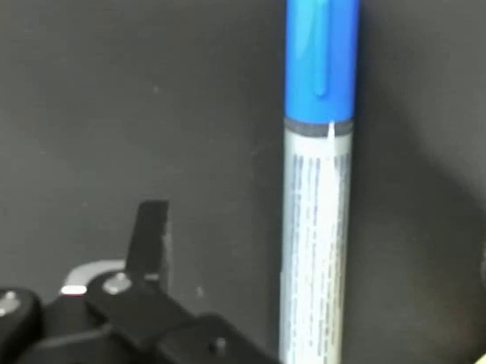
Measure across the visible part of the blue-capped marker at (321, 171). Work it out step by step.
Real span ≈ 1.8 cm
Edge pixels: (283, 171), (350, 172)
Span in pixels = √((350 − 283)² + (172 − 171)²) = 67 px
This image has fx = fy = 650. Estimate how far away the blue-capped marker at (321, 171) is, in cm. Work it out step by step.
Depth = focal length × real span ÷ span in pixels = 650 × 1.8 ÷ 67 = 17.5 cm
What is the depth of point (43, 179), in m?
0.196
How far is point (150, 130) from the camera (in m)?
0.187
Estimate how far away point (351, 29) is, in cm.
16.0
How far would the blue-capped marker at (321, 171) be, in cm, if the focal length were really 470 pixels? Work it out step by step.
Depth = focal length × real span ÷ span in pixels = 470 × 1.8 ÷ 67 = 12.6 cm
